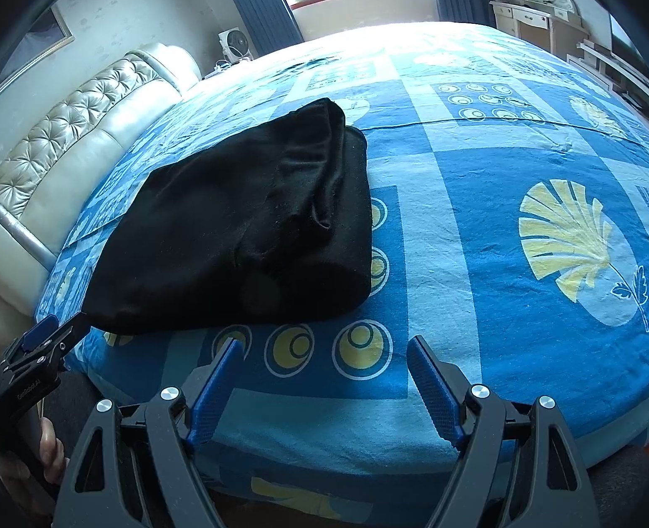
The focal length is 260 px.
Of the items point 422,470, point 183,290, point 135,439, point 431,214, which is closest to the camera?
point 135,439

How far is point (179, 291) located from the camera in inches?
5.80

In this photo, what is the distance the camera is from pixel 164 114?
1061 mm

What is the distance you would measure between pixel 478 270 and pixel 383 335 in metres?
0.071

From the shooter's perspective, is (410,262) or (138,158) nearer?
(410,262)

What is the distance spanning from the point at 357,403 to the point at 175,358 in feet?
0.481

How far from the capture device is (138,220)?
22.3 cm

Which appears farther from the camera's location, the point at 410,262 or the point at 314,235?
the point at 410,262

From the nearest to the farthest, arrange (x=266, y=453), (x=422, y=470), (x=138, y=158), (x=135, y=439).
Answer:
1. (x=135, y=439)
2. (x=422, y=470)
3. (x=266, y=453)
4. (x=138, y=158)

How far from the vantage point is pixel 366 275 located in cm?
12.9

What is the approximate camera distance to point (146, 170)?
511mm

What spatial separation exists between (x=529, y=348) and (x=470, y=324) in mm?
39

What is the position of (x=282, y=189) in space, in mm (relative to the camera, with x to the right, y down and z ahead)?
(-26, -46, 153)

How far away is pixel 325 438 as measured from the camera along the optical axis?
11.4cm

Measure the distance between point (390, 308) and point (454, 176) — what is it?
126 millimetres

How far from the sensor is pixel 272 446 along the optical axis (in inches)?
4.64

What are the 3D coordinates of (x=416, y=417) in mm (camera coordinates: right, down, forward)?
(46, 77, 106)

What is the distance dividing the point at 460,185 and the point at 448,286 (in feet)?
0.298

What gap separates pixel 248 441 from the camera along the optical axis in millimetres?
123

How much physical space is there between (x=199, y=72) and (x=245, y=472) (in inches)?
85.22

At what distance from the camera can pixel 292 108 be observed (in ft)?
1.206

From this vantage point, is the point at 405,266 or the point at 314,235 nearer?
the point at 314,235

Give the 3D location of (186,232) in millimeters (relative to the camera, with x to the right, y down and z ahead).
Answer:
(-110, -26, 184)
